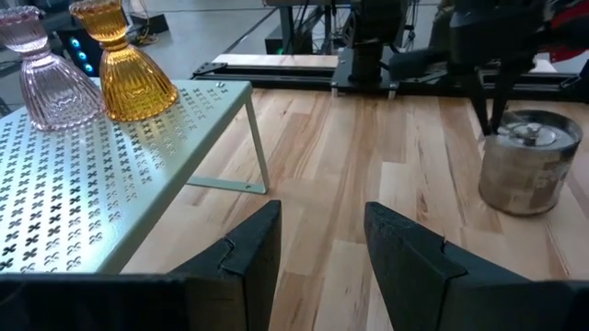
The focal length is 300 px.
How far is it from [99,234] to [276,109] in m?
0.44

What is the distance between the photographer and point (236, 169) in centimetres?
44.5

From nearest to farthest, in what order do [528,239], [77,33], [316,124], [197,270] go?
[197,270] → [528,239] → [316,124] → [77,33]

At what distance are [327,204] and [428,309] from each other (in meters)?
0.31

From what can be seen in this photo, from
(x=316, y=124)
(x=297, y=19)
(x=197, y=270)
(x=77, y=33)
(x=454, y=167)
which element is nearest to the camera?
(x=197, y=270)

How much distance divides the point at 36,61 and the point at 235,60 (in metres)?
0.57

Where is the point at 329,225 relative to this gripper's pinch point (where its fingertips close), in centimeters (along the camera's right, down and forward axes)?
(2.9, 4.9, 24.2)

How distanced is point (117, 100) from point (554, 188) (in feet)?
1.45

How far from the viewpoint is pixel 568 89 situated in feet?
1.66

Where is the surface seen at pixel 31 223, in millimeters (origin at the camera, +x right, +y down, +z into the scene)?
(-163, 34, 181)

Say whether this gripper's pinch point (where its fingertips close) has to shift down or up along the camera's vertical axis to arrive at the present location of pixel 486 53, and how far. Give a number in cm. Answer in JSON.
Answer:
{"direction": "up", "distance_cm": 11.7}

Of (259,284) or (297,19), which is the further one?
(297,19)

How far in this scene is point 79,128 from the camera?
10.57 inches

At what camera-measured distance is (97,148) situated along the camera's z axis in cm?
24.0

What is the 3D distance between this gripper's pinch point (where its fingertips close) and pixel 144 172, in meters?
0.16

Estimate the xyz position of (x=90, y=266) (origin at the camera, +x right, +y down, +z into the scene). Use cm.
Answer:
(-10.7, 5.1, 15.4)

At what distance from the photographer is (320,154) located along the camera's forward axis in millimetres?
456

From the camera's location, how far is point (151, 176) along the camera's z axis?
0.21 metres

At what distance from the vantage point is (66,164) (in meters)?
0.23

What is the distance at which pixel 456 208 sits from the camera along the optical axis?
1.162 feet

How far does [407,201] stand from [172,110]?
285 millimetres

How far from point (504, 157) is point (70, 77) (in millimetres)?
429

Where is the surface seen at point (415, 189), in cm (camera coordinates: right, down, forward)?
(15.3, 2.8, 38.2)

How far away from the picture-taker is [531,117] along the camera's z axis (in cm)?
32.5

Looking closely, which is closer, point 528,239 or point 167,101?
point 167,101

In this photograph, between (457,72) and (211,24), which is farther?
(211,24)

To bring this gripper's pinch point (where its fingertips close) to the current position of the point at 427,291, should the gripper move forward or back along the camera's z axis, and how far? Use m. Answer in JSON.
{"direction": "back", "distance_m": 0.046}
